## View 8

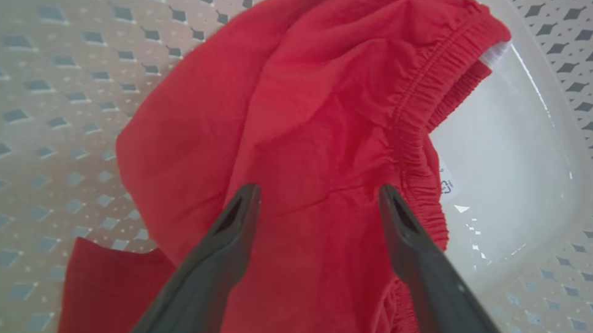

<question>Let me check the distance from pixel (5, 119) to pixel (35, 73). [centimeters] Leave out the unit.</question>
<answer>2</answer>
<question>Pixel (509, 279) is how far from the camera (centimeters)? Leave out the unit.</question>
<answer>16</answer>
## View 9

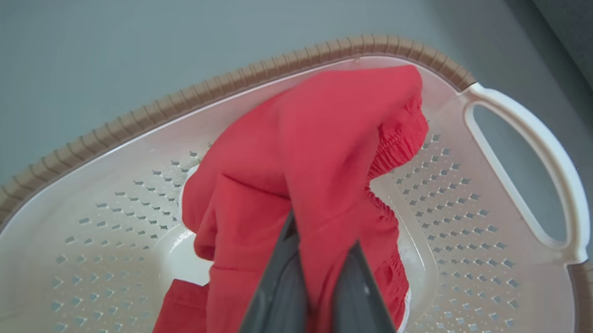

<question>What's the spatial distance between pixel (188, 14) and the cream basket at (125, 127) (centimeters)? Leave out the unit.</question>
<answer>24</answer>
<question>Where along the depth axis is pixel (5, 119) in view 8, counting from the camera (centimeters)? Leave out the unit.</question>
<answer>12</answer>
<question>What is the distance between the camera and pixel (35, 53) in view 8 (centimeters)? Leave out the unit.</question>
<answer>12</answer>
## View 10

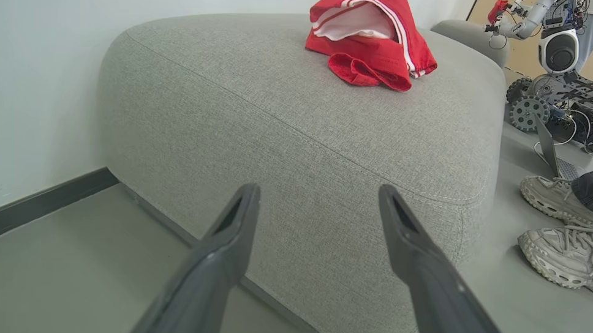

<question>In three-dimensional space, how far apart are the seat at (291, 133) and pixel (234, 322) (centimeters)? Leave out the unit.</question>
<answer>33</answer>
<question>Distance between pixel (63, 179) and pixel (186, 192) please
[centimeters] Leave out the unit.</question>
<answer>30</answer>
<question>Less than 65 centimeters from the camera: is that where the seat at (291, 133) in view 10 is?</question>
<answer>yep</answer>
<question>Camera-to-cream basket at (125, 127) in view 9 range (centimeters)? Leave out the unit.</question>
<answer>17</answer>
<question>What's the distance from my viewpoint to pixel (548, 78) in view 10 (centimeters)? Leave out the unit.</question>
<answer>139</answer>
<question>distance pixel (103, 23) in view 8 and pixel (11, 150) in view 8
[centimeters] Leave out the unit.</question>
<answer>7</answer>
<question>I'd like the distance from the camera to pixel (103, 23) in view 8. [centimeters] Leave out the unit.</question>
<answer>13</answer>
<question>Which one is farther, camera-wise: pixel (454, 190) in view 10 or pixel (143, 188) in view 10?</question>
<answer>pixel (143, 188) in view 10</answer>
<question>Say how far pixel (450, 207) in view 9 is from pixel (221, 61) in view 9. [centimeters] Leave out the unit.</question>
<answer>28</answer>
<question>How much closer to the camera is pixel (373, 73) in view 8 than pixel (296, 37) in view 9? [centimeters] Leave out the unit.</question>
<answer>22</answer>
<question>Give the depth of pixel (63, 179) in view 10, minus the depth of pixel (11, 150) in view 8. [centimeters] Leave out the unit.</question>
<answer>41</answer>
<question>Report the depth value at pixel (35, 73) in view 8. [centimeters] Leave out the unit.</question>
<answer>12</answer>
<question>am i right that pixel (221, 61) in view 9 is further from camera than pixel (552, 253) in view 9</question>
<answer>yep</answer>
